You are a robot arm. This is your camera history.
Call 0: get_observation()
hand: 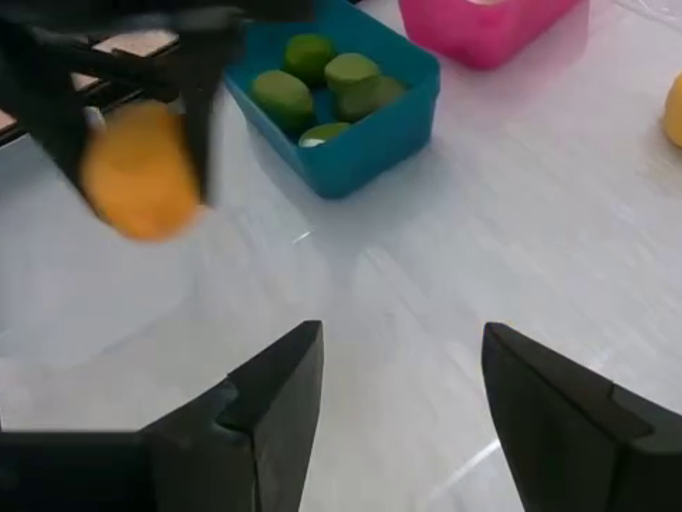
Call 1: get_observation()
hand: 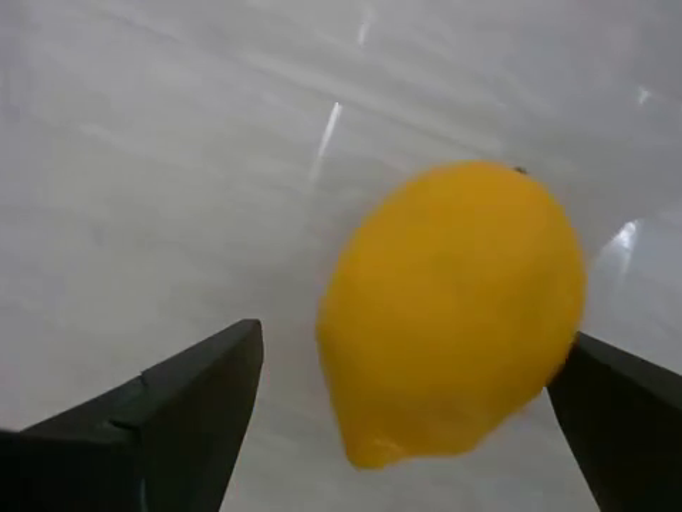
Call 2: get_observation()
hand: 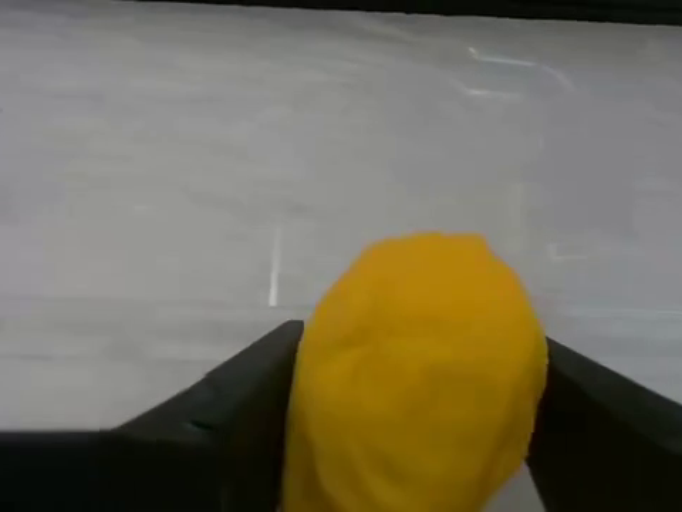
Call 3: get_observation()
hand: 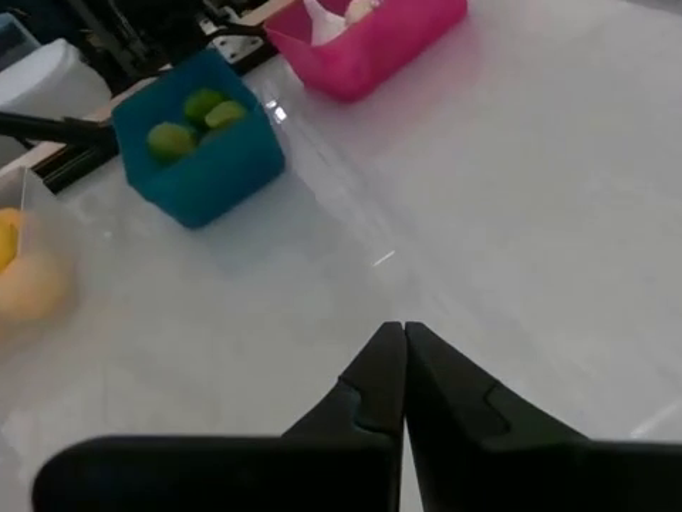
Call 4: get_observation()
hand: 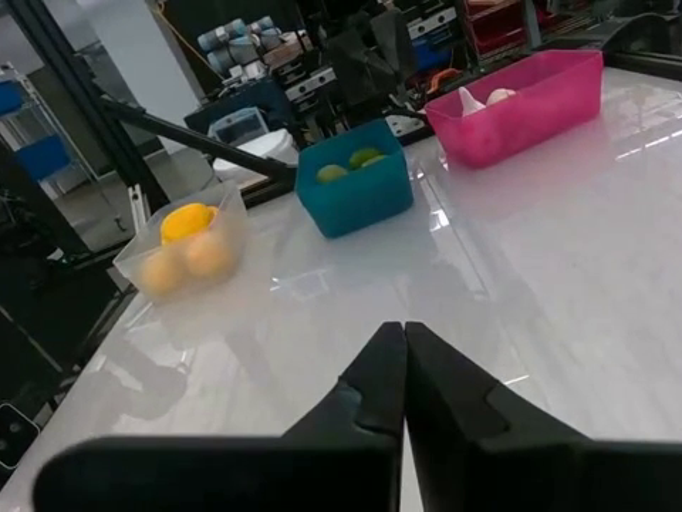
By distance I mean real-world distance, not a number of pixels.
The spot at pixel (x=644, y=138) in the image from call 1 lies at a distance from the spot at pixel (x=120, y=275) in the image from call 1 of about 6 in.
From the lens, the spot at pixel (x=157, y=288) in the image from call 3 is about 15 in away.
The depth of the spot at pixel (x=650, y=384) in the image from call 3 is 8 in.
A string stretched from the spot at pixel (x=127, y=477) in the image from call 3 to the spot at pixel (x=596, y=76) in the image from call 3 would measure 16 in.
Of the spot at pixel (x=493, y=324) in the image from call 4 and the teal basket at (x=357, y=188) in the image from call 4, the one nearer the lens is the spot at pixel (x=493, y=324) in the image from call 4.
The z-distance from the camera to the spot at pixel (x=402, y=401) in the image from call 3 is 3 in.
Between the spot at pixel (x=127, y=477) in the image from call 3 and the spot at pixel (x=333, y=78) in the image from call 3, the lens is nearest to the spot at pixel (x=127, y=477) in the image from call 3.
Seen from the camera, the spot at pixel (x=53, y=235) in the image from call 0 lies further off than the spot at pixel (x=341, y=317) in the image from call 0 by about 4 in.
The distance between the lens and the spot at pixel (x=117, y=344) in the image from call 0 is 13 in.
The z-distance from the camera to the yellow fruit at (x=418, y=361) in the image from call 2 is 3 in.
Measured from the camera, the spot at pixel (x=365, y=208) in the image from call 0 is 14 in away.
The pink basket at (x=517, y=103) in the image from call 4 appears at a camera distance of 19 in.
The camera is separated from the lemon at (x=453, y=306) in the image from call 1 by 3 in.
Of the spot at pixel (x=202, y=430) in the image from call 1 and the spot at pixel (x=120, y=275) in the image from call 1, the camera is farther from the spot at pixel (x=120, y=275) in the image from call 1.
